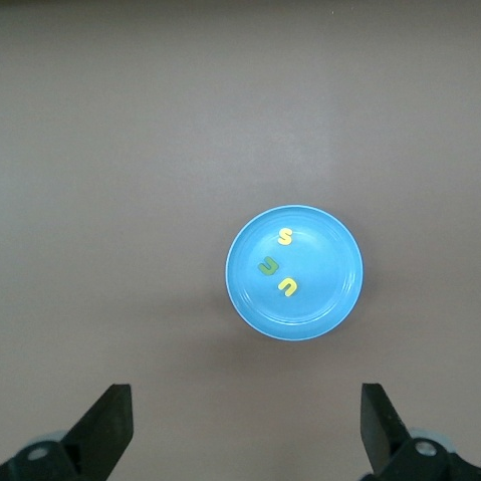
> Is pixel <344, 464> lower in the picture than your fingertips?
yes
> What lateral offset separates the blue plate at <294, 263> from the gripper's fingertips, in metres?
right 0.043 m
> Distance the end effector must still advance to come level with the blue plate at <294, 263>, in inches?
16.3 in
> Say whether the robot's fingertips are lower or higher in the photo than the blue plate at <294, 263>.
lower
